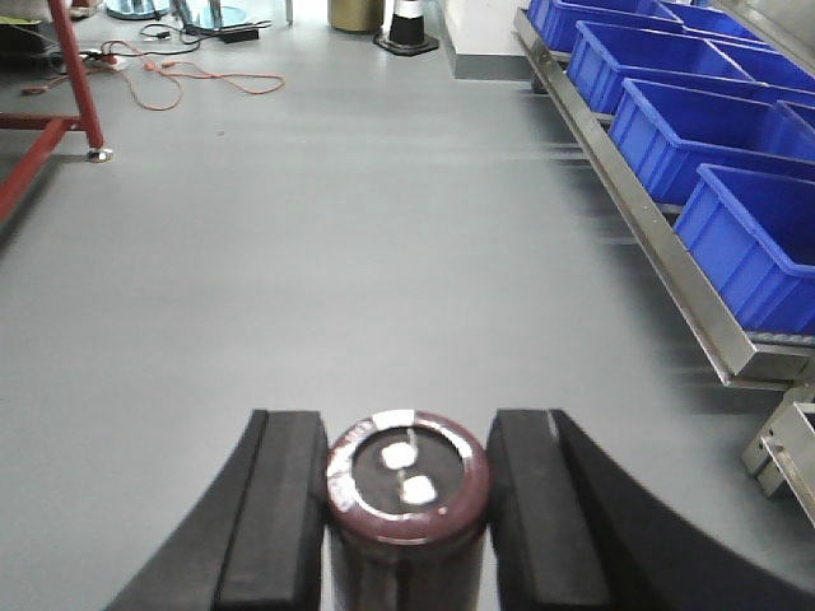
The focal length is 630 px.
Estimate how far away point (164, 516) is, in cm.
120.1
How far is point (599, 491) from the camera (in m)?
0.10
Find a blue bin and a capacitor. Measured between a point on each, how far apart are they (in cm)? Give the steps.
Blue bin: at (745, 225), depth ≈ 117.4 cm
Capacitor: at (409, 474), depth ≈ 11.3 cm
Difference across the image ≈ 64.2 cm
Depth difference = 117.4 - 11.3 = 106.1 cm
Straight-line distance = √(difference across the image² + depth difference²) = √(64.2² + 106.1²) = 124.0 cm
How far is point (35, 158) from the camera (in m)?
1.85
